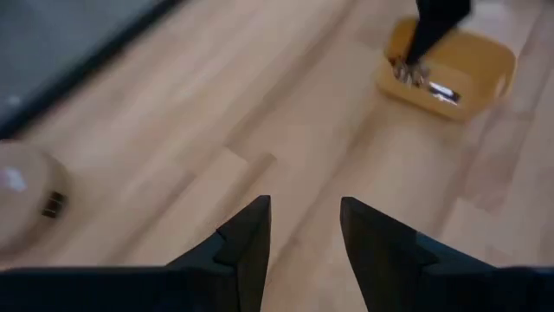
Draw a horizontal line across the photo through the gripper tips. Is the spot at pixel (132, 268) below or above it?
Below.
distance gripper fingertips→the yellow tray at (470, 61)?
40.9 centimetres.
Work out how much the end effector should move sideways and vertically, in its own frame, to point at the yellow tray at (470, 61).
Right: 25.6 centimetres / up: 5.1 centimetres.
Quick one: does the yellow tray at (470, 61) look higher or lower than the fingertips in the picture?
Higher.
